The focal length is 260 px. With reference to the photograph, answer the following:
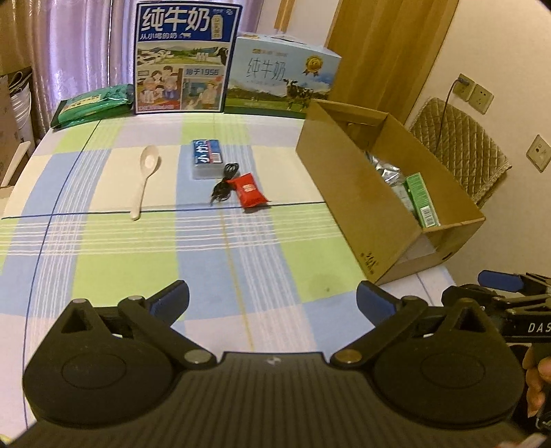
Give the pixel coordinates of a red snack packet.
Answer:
[249, 191]

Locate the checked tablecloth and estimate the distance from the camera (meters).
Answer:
(114, 255), 0.292 meters

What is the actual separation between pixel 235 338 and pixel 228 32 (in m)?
0.569

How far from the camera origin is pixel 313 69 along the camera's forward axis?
1.829 feet

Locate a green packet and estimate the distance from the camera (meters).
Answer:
[93,105], 0.446 meters

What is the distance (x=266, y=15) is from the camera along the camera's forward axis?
3.303 feet

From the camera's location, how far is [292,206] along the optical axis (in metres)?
0.432

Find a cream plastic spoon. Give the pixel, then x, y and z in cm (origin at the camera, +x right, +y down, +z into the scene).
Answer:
(146, 176), at (-21.6, -7.5, 39.6)

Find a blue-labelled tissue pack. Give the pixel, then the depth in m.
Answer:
(207,158), 0.416 m

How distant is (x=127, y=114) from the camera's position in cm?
51.3

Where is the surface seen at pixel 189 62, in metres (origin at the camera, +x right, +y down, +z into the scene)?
(-0.186, -0.349, 0.470)

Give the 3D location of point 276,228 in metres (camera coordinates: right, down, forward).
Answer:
(0.004, 0.013, 0.390)

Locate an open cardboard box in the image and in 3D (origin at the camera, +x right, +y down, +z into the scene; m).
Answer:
[348, 203], at (0.116, -0.026, 0.387)

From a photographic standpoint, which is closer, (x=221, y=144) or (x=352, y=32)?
(x=221, y=144)

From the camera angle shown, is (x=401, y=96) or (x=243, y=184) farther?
(x=401, y=96)

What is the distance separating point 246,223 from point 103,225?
218 mm

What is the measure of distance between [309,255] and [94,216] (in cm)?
33.2

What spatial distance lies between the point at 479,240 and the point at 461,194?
0.533m

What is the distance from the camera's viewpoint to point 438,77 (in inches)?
29.58

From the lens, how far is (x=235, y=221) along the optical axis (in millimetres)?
382

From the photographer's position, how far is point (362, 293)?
0.419 feet

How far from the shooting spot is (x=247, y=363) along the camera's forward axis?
57 millimetres
